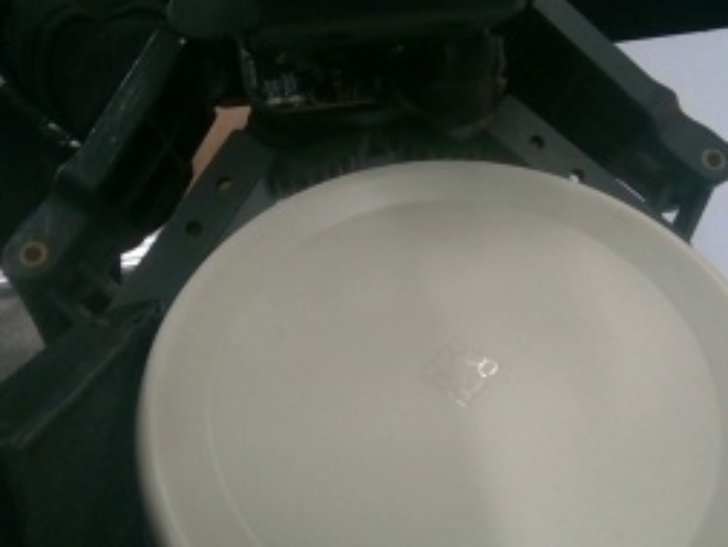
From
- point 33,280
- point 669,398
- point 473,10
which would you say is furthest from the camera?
point 33,280

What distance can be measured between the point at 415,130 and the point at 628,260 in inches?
2.10

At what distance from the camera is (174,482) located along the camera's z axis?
66mm

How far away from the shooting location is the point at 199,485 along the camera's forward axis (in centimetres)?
6.6

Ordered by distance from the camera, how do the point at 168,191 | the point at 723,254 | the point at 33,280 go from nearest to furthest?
the point at 33,280 → the point at 168,191 → the point at 723,254

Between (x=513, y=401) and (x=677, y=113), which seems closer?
(x=513, y=401)

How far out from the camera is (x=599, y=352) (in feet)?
0.247

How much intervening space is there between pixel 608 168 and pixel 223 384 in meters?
0.096

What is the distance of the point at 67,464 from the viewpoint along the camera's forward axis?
0.066 metres

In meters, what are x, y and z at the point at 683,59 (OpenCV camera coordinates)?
(0.234, -0.157, 0.451)

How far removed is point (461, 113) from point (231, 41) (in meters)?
0.047

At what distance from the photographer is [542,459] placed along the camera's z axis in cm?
6.7

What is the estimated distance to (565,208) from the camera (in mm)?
90

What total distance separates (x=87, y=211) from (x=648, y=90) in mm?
109

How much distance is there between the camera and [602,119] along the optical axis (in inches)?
4.92

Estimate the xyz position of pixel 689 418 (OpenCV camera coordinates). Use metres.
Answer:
(0.037, 0.017, 0.070)

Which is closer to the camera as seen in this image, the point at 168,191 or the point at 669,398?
the point at 669,398

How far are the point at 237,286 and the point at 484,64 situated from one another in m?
0.066

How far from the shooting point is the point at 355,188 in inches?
3.63

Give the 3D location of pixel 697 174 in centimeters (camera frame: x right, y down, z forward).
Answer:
(6.5, -1.9, 12.0)

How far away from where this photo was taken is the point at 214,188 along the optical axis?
119mm

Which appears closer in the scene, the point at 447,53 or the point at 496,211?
the point at 496,211

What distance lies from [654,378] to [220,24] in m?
0.099
